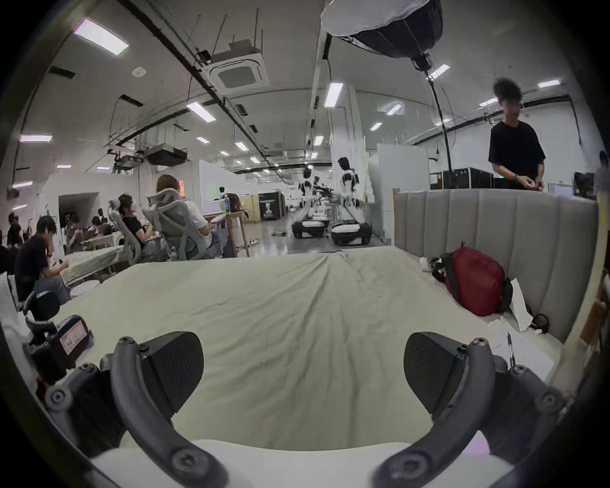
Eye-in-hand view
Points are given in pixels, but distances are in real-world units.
What's the spatial distance between the point at <238, 172> and the point at <217, 157>? Round it.
124 cm.
What's farther from the viewpoint: the point at <178, 155> or the point at <238, 172>?
The point at <238, 172>.
Where along the depth axis is the point at <271, 395>, counting from the camera? Round it.
24 cm.
is the point at <217, 157> further away than 2000 cm from cam
No.
Does the camera see the point at <181, 301> from a shorter distance than the point at <257, 140>?
Yes.
Say the depth of the point at <342, 176>. Round it.
294 cm.
How far is the point at <178, 155> to the point at <342, 176>? Round it.
646 cm.
